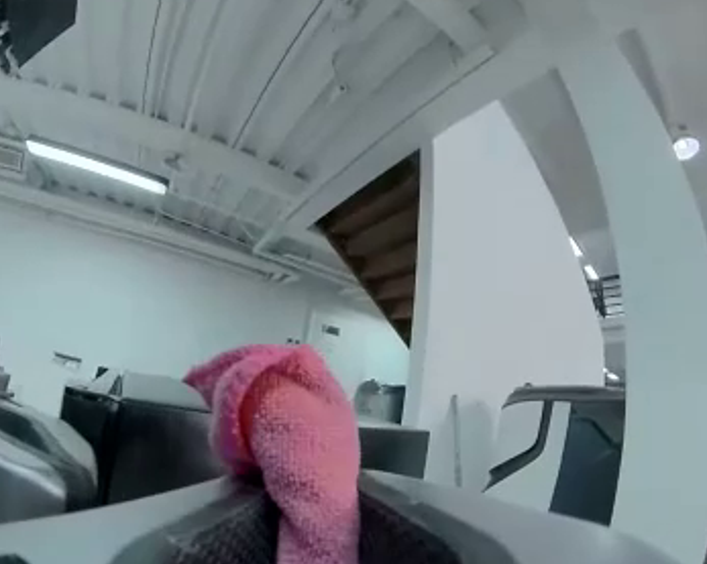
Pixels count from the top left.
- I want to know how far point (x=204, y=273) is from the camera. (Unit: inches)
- Approx. 139.8 inches.
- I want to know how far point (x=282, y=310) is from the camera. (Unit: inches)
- Approx. 159.7 inches.
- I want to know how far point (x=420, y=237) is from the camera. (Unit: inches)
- Approx. 63.3 inches.
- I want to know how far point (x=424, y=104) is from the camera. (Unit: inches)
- Approx. 60.3 inches.
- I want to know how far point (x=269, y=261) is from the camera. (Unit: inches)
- Approx. 142.6 inches.
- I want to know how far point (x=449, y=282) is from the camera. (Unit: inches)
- Approx. 60.7 inches.
